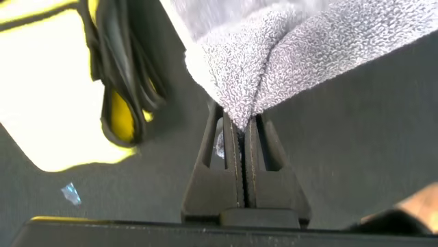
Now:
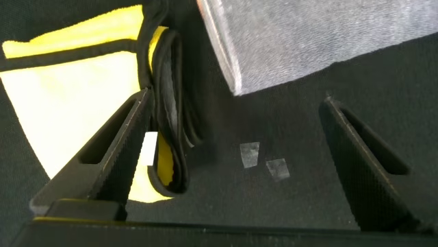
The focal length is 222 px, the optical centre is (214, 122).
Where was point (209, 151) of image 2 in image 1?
[176, 111]
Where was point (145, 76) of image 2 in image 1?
[89, 31]
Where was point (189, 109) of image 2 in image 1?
[148, 68]
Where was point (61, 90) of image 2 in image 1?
[16, 58]
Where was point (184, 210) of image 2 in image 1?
[161, 174]
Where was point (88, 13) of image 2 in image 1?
out of view
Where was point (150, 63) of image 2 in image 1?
[92, 18]
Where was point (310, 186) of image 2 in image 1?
[283, 138]
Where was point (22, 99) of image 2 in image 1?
out of view
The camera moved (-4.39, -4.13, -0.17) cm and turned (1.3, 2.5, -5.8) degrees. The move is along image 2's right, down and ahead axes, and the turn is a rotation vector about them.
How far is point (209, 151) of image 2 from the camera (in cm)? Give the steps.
Match in image 1: (176, 111)
Lens distortion: small
Corrected for the turn = (176, 111) rotated by (-1.3, -2.5, 5.8) degrees = (167, 112)
Shift in x = 167 - 209 = -42 px
Pixels from centre = 167 - 214 = -47 px
Depth = (focal length × move right - pixels from centre × move ahead) / shift = (222 × (-4.39) - (-47) × (-0.17)) / (-42) = (-974.58 - 7.99) / (-42) = -982.57 / (-42) = 23.4 cm
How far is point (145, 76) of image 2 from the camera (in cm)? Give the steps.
Match in image 1: (89, 31)
Lens distortion: small
Corrected for the turn = (89, 31) rotated by (-1.3, -2.5, 5.8) degrees = (87, 22)
Shift in x = 87 - 145 = -58 px
Pixels from centre = 87 - 214 = -127 px
Depth = (focal length × move right - pixels from centre × move ahead) / shift = (222 × (-4.39) - (-127) × (-0.17)) / (-58) = (-974.58 - 21.59) / (-58) = -996.17 / (-58) = 17.2 cm
